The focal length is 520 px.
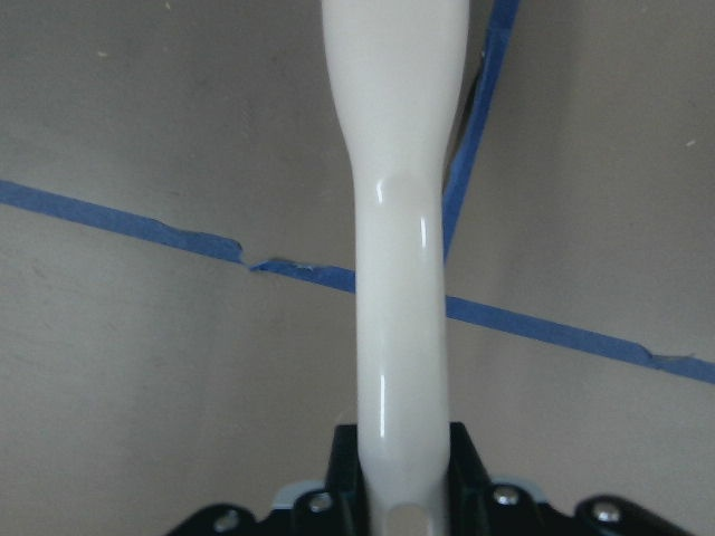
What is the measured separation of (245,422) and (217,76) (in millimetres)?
153

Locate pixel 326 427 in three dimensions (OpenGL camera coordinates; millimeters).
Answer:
(-15, -73, -242)

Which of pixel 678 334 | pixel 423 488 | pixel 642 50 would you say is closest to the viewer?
pixel 423 488

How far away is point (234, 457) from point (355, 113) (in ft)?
0.574

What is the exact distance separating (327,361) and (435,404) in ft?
0.335

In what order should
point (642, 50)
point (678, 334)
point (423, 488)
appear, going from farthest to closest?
point (678, 334) > point (642, 50) > point (423, 488)

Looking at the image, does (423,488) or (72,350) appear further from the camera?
(72,350)

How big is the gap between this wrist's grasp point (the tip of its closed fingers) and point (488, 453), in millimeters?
101

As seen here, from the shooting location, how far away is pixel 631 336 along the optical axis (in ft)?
0.765

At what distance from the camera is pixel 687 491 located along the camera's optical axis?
9.75 inches

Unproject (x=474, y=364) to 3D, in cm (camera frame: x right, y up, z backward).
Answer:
(5.2, -4.3, -23.5)

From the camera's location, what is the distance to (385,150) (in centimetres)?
14.4

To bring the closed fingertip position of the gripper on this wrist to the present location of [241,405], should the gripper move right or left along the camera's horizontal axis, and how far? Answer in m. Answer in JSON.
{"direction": "left", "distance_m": 0.066}

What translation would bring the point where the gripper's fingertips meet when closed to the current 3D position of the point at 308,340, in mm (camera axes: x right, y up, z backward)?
(-35, 26, -73)

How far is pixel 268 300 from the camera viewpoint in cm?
23.1

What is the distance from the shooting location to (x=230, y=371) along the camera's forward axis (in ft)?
0.777

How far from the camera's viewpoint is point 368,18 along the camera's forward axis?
142 millimetres

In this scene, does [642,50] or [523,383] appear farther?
[523,383]

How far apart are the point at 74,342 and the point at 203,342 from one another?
0.059m

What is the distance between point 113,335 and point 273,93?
0.129 metres

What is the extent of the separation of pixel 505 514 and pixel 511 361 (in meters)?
0.134

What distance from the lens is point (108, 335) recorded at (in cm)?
23.4

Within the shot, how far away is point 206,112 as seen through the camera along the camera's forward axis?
0.706 feet

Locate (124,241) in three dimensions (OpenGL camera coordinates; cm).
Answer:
(-10.2, 1.2, -22.6)

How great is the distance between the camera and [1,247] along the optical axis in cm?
22.6

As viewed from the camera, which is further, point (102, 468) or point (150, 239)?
point (102, 468)

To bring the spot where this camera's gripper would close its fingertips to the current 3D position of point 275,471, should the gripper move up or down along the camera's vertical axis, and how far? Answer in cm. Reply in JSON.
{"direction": "down", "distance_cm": 3.8}
